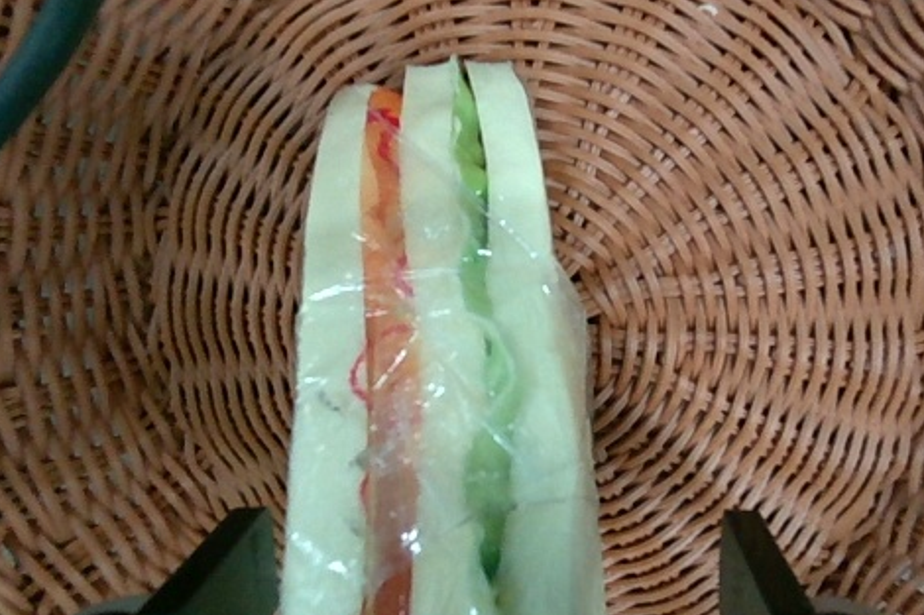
Input: For the basket seen at (x=869, y=189), what's the left/right correction for the gripper?
Output: The TCP must translate sideways to align with the basket seen at (x=869, y=189), by 9.0 cm right.
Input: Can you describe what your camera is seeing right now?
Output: A sandwich with orange and green fillings, wrapped in clear plastic, lies on brown woven wicker, with dark gripper fingers at the bottom of the view.
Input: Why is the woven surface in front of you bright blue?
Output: It isn't blue; the woven surface is brown.
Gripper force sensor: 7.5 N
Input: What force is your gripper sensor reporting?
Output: My gripper force sensor is reporting 7.5 N.
Input: How far from the camera would you say the basket seen at (x=869, y=189) is?
Output: From where the picture was taken, the basket seen at (x=869, y=189) is about 19.0 cm away.
Input: How long is a straight line from the fingertips to the sandwich seen at (x=441, y=447)?
Output: The sandwich seen at (x=441, y=447) sits 4.5 cm from the gripper's fingertips.
Input: In the gripper frame, how far must I translate up or down so I'm aligned with the basket seen at (x=869, y=189)?
Output: Relative to where the jaws point in the wrist view, the basket seen at (x=869, y=189) is 6.9 cm up.
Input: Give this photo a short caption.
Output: Wrapped sandwich in a wicker basket
